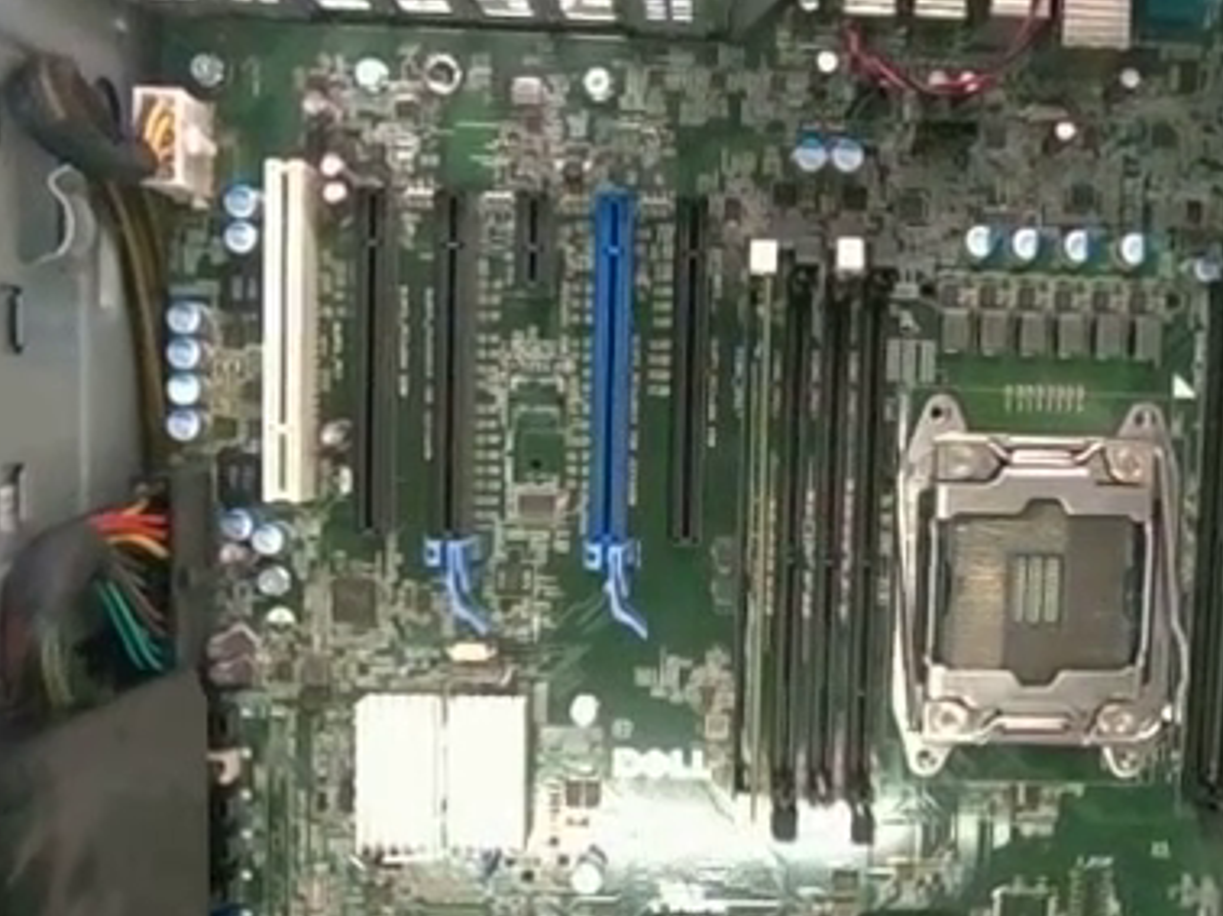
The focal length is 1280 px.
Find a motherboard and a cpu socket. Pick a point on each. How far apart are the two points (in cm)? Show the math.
Motherboard: at (787, 490), depth ≈ 34.1 cm
Cpu socket: at (1040, 555), depth ≈ 34.5 cm
Offset across the image ≈ 7.0 cm
Depth offset = 34.5 − 34.1 = 0.4 cm
Total distance = √(offset across the image² + depth offset²) = √(7.0² + 0.4²) = 7.0 cm
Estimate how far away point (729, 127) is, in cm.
33.5
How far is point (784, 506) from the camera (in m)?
0.342
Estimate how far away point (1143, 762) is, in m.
0.353
